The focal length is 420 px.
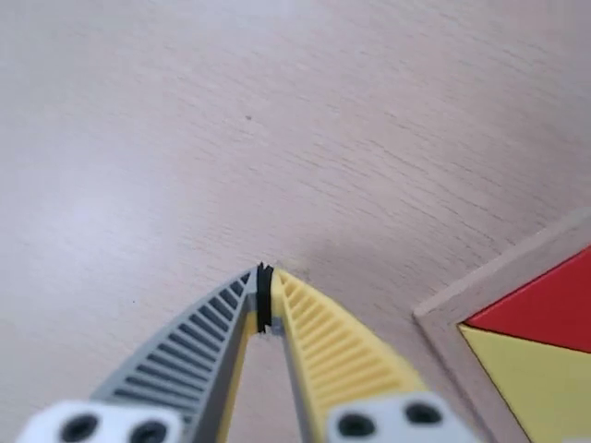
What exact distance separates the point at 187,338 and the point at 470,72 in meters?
0.123

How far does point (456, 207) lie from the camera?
0.481 feet

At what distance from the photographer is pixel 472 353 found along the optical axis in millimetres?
148

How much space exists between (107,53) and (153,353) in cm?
10.5

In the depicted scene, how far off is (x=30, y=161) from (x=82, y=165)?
1.8cm

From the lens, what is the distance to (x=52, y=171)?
147 mm

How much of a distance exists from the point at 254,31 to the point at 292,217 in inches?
2.52

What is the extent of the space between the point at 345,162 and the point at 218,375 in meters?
0.086

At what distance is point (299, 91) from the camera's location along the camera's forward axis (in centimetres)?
14.3

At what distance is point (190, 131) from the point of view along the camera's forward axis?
0.476 feet

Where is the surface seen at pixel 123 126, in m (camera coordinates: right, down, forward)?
(-0.056, -0.031, 0.145)

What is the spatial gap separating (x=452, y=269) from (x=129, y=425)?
0.117 meters

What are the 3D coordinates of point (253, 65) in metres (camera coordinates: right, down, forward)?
(-0.011, -0.051, 0.143)

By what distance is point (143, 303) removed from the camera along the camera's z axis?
15.1 centimetres

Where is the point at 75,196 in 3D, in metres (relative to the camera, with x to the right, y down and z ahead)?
(-0.074, -0.007, 0.148)

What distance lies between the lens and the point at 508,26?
5.56 inches

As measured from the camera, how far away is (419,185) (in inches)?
5.74

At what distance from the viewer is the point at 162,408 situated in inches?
3.00
